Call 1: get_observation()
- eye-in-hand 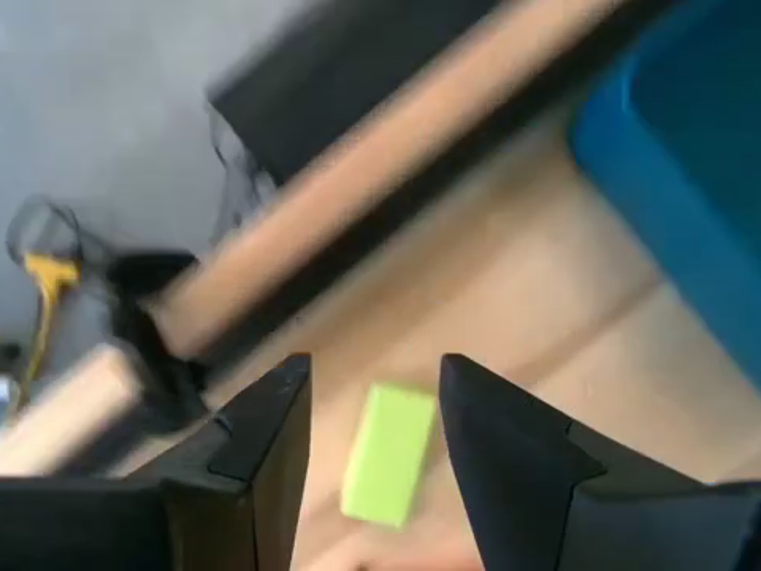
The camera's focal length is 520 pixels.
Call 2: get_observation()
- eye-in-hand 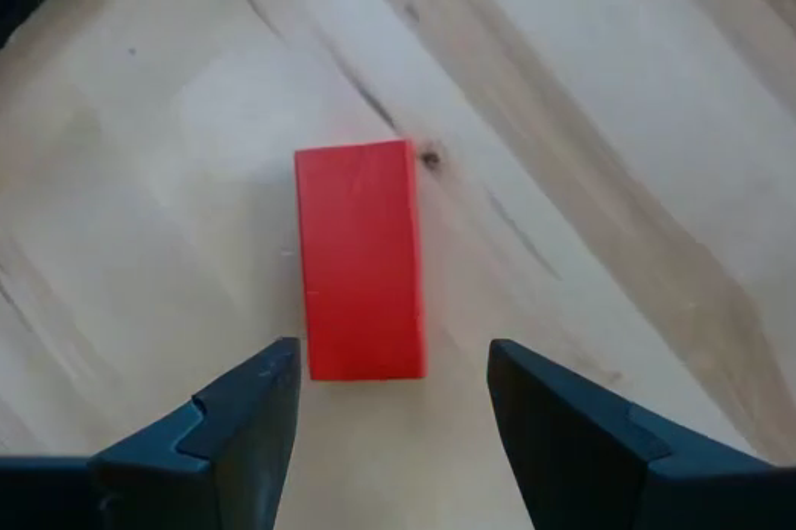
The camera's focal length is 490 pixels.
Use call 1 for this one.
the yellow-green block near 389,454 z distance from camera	8.8 inches
